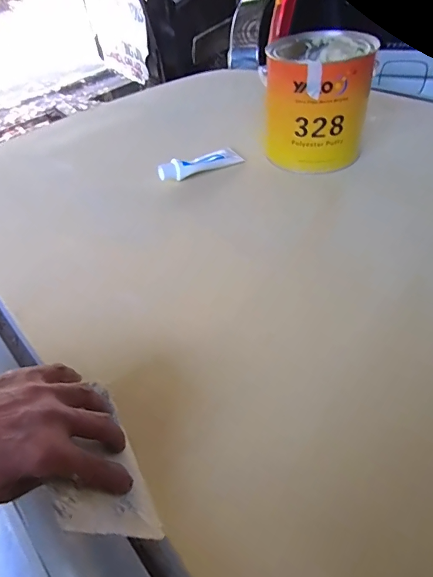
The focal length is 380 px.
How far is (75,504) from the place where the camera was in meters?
0.246

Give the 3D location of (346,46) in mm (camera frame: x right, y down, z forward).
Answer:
(204, -382, 591)

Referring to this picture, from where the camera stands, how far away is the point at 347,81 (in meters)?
0.510

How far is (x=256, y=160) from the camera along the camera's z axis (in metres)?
0.631

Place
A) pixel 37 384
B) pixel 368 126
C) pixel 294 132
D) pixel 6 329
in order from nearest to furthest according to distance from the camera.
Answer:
1. pixel 37 384
2. pixel 6 329
3. pixel 294 132
4. pixel 368 126

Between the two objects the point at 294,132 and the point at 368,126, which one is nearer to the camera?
the point at 294,132

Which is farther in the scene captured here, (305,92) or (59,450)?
(305,92)

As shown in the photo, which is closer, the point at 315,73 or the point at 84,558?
the point at 84,558

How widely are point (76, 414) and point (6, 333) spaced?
25.1 cm

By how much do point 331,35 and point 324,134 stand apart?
16.9 cm

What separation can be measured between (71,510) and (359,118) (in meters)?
0.592

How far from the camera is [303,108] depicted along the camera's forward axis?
541mm

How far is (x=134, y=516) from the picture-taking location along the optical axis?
0.279 meters

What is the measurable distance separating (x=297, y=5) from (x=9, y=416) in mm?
2425

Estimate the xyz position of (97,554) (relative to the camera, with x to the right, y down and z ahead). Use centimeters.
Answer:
(-9.1, 20.4, 28.8)

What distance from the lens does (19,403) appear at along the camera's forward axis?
24.8 centimetres

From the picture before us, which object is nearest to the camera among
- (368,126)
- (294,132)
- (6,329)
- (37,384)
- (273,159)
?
(37,384)

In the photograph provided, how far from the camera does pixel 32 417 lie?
24.5 cm

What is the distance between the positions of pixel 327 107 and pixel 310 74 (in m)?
0.050

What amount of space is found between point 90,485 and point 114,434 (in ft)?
0.133

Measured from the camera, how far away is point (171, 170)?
1.991ft

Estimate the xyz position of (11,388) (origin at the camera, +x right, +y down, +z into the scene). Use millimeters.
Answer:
(-141, 69, 257)

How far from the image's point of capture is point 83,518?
24.2 cm
